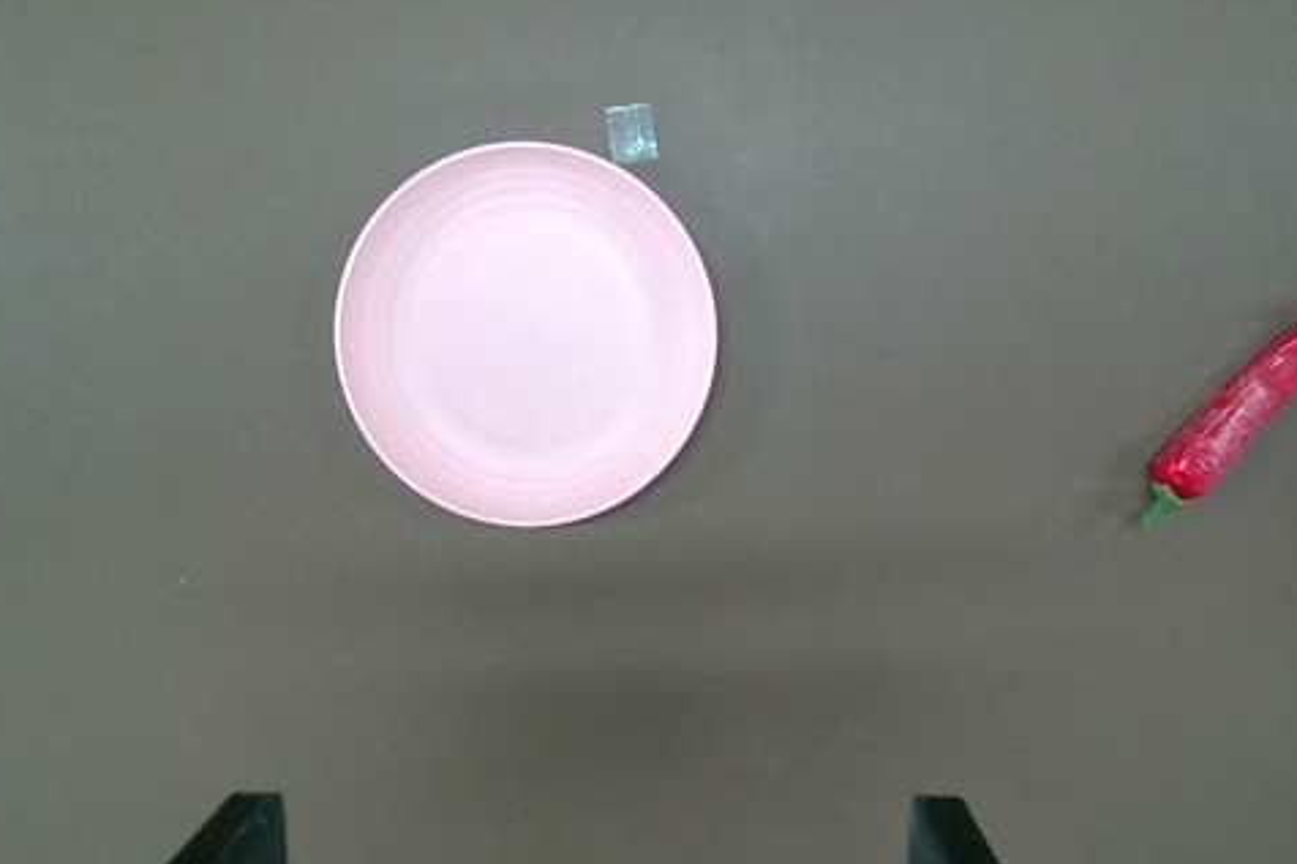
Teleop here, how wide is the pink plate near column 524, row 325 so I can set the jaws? The pink plate near column 524, row 325: about 7.6 inches.
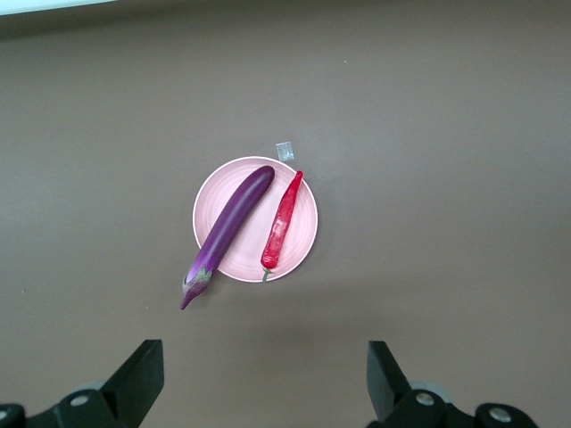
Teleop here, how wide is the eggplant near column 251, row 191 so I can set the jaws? The eggplant near column 251, row 191: about 1.4 inches.
